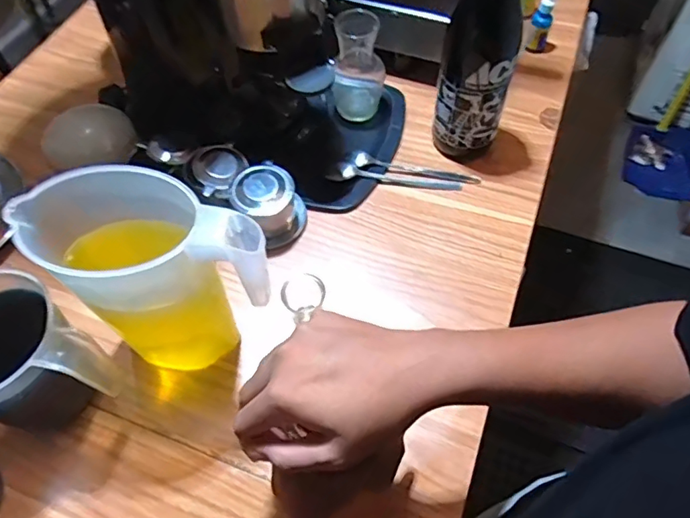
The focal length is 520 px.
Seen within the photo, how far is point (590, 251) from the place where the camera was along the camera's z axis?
5.582ft

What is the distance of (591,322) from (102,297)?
0.377 m

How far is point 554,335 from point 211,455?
1.083 feet

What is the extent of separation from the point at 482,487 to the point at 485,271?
43.3cm

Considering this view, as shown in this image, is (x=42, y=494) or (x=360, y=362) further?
(x=42, y=494)

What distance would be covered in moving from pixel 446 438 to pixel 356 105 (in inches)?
17.81

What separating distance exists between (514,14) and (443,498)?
0.480m

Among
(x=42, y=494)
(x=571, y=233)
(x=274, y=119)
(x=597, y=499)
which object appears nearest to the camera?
(x=597, y=499)

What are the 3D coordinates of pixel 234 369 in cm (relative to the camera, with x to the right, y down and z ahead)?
(-11.5, 11.5, 54.4)

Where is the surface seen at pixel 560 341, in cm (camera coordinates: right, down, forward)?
(15.1, 5.8, 36.8)

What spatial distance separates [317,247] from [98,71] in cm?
46.7

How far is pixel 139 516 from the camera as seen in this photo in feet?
1.530

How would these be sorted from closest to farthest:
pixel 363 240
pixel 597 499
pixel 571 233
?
pixel 597 499 → pixel 363 240 → pixel 571 233

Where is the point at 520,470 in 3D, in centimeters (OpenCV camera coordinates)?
(27.2, 32.7, 81.1)

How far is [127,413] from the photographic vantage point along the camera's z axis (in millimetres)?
517

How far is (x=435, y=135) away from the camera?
2.263ft

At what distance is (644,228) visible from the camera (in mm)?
1717

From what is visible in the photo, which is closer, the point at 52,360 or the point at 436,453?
the point at 52,360

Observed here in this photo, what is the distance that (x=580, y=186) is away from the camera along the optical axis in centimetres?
172.9

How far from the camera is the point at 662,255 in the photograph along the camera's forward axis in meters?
1.673

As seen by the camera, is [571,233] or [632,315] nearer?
[632,315]

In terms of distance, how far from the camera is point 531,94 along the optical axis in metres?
0.737

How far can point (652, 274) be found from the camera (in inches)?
65.32
